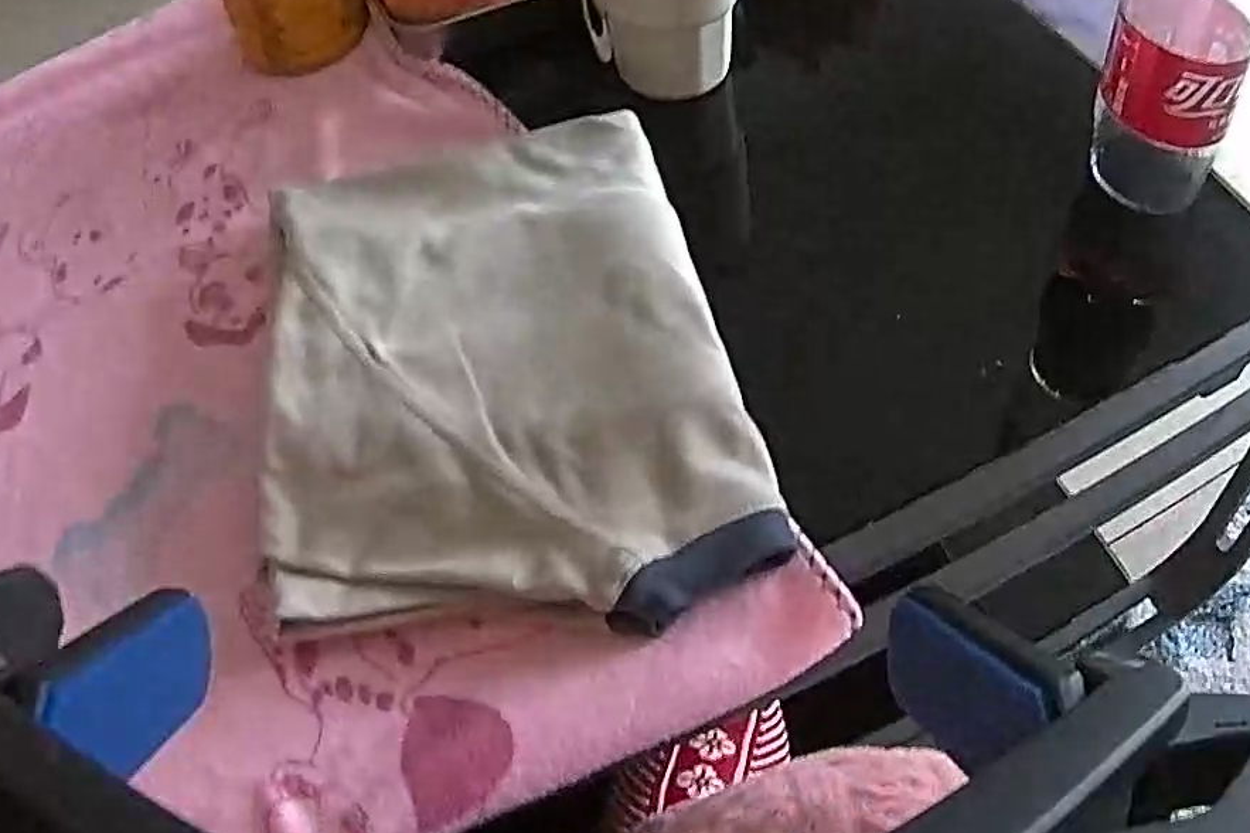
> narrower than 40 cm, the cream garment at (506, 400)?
yep
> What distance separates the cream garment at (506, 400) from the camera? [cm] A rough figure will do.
45 cm
